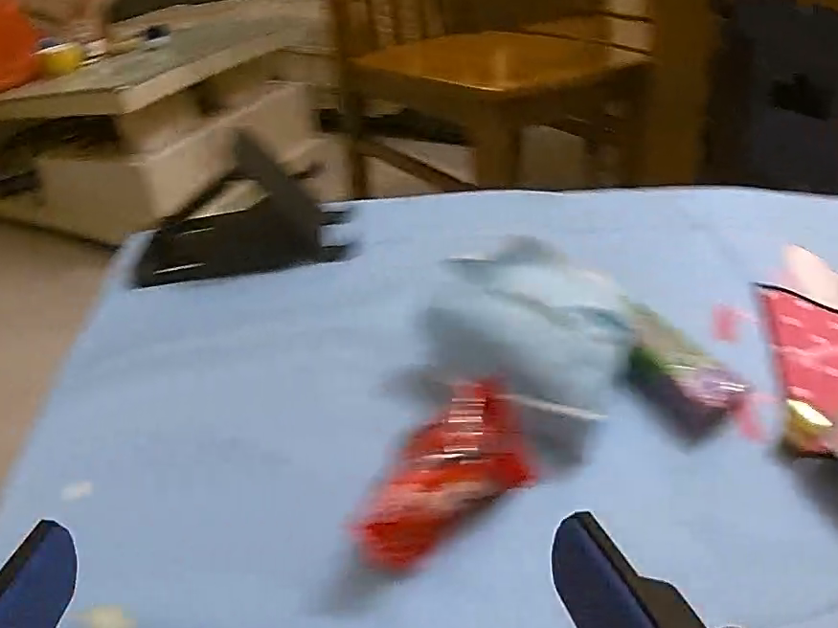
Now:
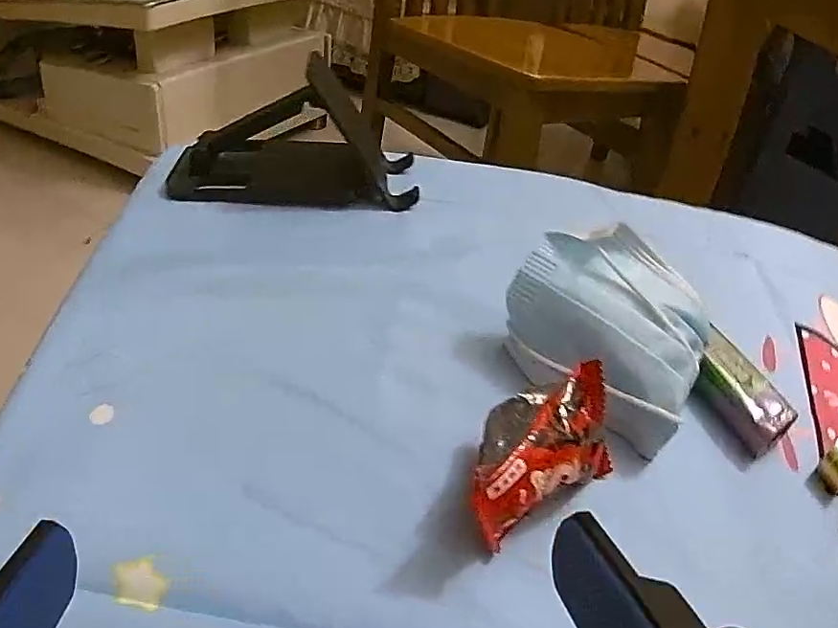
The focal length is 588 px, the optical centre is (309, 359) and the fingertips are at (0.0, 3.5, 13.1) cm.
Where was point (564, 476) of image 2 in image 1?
[470, 491]
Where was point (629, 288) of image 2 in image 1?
[532, 298]
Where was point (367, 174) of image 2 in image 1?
[300, 233]
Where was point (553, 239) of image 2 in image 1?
[456, 266]
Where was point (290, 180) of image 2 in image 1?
[235, 251]
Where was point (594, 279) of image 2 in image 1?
[495, 296]
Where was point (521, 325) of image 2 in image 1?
[434, 352]
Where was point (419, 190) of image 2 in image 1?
[350, 237]
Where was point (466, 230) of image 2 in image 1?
[397, 268]
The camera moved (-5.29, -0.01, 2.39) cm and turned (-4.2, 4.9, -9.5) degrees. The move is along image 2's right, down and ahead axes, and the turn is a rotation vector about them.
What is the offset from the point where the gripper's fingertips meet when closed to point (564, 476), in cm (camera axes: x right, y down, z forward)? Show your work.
Match in image 1: (470, 491)
Lens distortion: too large to triangulate
Depth by eye ≈ 17.1 cm
Right of the camera ≈ 8.0 cm
Down from the camera ≈ 3.7 cm
Offset = (right, down, depth) − fingertips = (8.0, 3.7, 17.1) − (0.0, 3.5, 13.1) = (8.0, 0.2, 4.0) cm
Between the fingers? no
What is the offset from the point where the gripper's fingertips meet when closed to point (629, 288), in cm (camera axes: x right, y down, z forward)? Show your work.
Match in image 1: (532, 298)
Lens distortion: too large to triangulate
Depth by eye ≈ 21.2 cm
Right of the camera ≈ 13.0 cm
Down from the camera ≈ -2.9 cm
Offset = (right, down, depth) − fingertips = (13.0, -2.9, 21.2) − (0.0, 3.5, 13.1) = (13.0, -6.4, 8.1) cm
Between the fingers? no
